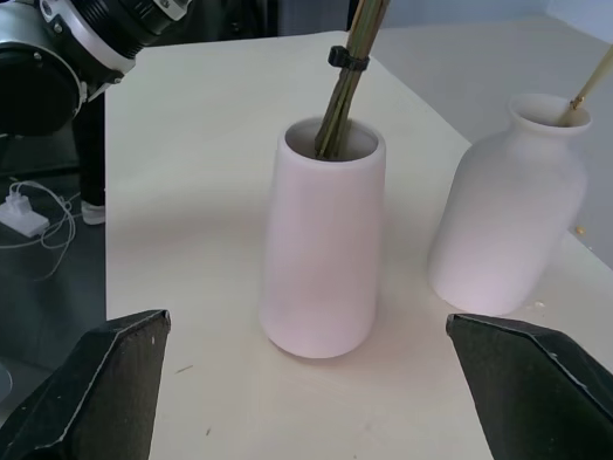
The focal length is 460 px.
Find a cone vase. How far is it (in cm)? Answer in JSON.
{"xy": [322, 239], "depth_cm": 24.4}
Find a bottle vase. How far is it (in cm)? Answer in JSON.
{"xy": [504, 212], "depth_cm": 27.6}
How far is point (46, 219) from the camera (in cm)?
150.3
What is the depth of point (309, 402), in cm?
28.4
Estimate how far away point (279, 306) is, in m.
0.28
